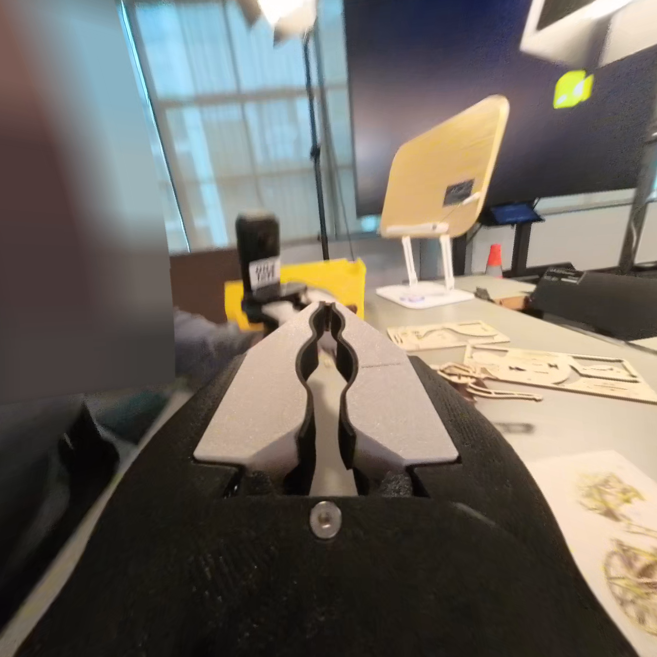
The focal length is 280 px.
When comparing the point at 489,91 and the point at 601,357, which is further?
the point at 489,91

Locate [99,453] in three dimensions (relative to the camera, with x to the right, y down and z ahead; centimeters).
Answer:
(-24.0, 13.1, 28.9)

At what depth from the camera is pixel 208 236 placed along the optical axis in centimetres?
285.6

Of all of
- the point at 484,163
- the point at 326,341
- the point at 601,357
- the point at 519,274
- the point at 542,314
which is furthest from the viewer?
the point at 519,274

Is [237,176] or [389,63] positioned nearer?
[389,63]

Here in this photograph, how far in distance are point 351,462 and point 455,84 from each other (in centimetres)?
189.8

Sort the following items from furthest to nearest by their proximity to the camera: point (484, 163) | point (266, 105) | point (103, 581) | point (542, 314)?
point (266, 105)
point (542, 314)
point (484, 163)
point (103, 581)

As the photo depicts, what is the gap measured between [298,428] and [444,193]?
640 mm

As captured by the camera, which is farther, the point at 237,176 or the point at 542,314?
the point at 237,176

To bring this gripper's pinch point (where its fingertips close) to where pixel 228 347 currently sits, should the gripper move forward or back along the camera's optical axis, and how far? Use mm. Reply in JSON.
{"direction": "forward", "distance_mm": 217}

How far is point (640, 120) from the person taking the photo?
147.3 cm

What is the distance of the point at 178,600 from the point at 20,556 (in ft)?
0.834

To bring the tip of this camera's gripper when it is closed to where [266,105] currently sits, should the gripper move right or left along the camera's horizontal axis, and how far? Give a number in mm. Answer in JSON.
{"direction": "left", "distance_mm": 578}

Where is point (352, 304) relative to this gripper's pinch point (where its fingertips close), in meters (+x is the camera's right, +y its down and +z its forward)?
(0.050, -0.036, 0.401)

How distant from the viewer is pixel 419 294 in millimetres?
686

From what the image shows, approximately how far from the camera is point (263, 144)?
265.1 centimetres

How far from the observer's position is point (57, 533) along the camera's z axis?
0.197 metres

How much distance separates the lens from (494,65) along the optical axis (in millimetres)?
1352

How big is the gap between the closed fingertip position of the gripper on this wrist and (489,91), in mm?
1888

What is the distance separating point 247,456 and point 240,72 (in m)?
3.422

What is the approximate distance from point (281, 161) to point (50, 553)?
3107 mm

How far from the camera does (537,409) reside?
265 millimetres

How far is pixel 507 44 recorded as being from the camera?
4.351 feet

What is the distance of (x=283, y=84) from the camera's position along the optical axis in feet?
8.259

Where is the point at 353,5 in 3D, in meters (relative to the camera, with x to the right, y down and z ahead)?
(0.115, -1.455, 1.241)

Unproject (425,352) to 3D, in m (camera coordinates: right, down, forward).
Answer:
(0.141, 0.035, 0.401)

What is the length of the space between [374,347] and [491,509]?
5.6 cm
